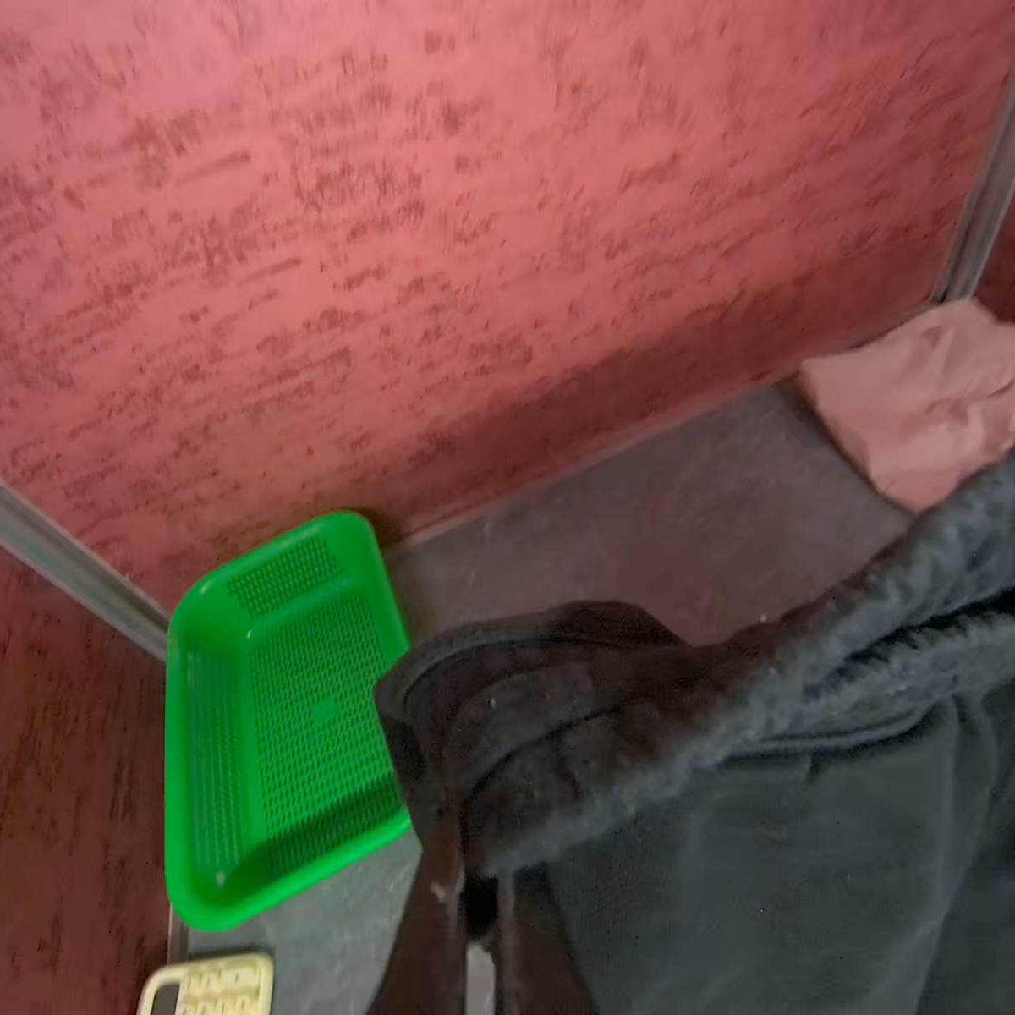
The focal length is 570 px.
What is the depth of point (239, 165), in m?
0.468
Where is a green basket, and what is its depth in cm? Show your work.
Position in the image: (283, 801)
Edge pixels: (285, 535), (287, 898)
Size in the image = √((287 - 285)² + (898 - 535)²) = 363 px
Real size ≈ 37.1 cm
Distance from the camera = focal length × real size / size in the image = 570 × 37.1 / 363 = 58.3 cm
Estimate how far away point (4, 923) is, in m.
0.460
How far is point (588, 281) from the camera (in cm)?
63.9
